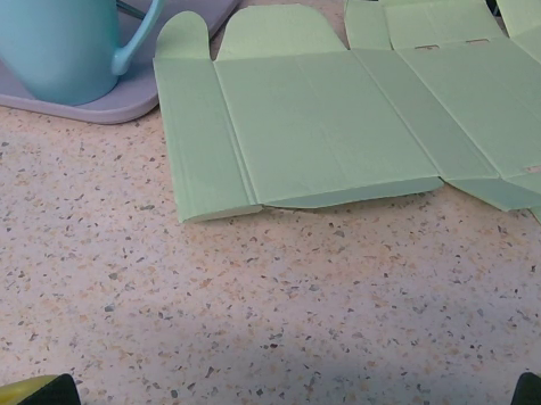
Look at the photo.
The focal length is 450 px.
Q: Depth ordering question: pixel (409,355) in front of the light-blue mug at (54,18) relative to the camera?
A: yes
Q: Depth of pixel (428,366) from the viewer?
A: 0.175 m
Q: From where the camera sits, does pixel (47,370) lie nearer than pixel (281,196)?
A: yes
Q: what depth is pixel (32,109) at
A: 0.292 m
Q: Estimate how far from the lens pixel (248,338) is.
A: 0.185 m
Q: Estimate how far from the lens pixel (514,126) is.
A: 0.283 m
